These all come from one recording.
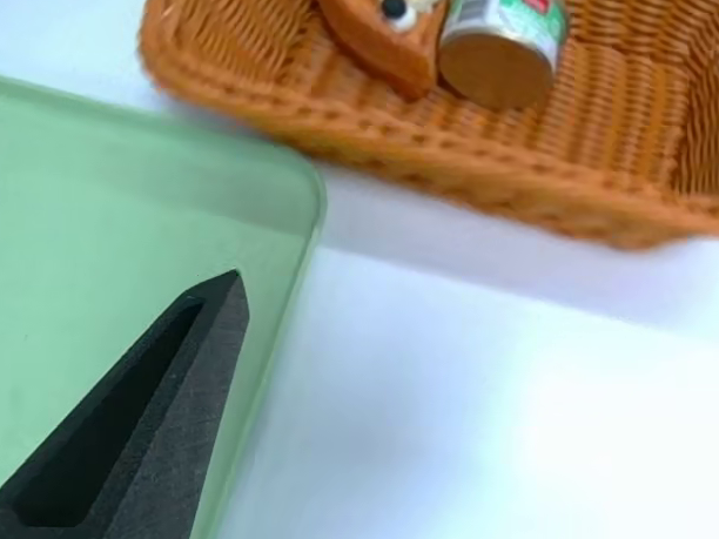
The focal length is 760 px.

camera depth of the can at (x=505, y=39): 37.5 centimetres
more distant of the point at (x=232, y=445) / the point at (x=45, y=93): the point at (x=45, y=93)
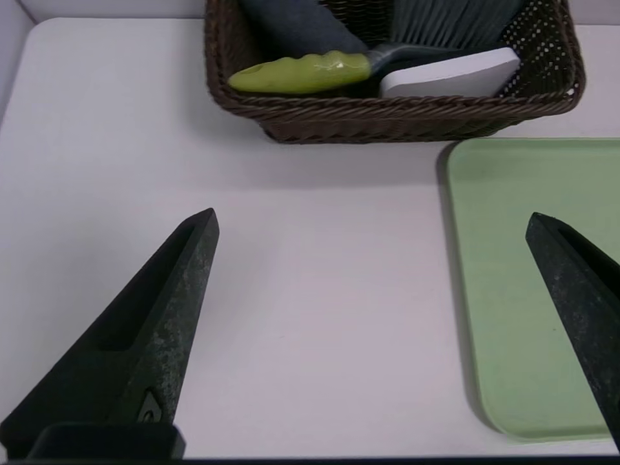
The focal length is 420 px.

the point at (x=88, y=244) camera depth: 37.8 centimetres
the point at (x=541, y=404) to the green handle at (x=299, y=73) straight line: 32.1 centimetres
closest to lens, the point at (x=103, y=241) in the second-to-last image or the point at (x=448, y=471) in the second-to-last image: the point at (x=448, y=471) in the second-to-last image
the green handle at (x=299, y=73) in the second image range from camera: 31.9 centimetres
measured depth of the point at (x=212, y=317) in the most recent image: 35.1 centimetres
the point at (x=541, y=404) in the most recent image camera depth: 31.5 centimetres
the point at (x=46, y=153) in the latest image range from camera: 41.3 centimetres
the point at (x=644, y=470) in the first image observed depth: 34.1 centimetres
